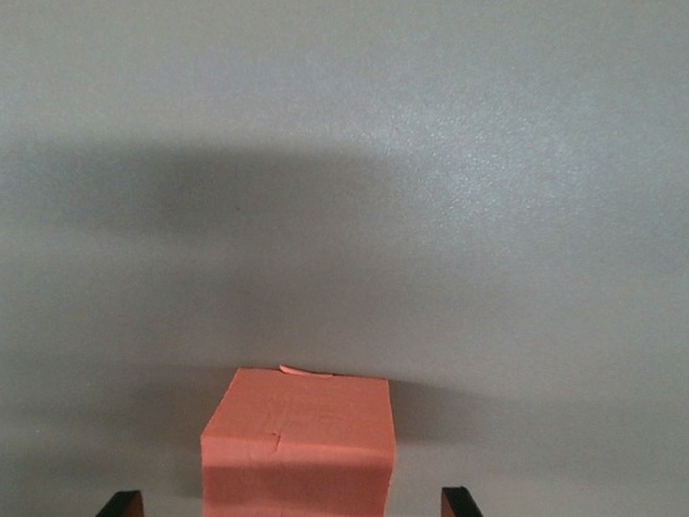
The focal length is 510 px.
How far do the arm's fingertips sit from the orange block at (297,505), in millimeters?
2 mm

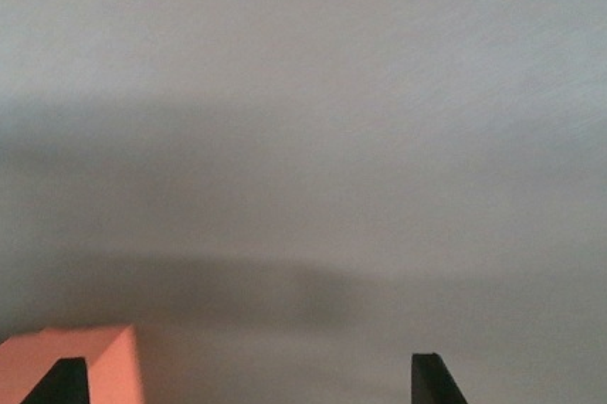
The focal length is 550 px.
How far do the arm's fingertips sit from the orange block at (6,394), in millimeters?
122 mm

